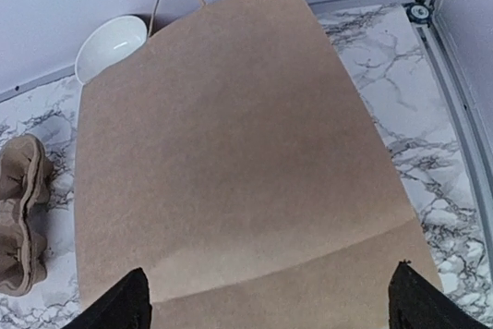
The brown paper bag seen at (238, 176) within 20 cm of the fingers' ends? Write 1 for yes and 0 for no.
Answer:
1
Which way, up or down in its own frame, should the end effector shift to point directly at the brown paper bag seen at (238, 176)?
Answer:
down
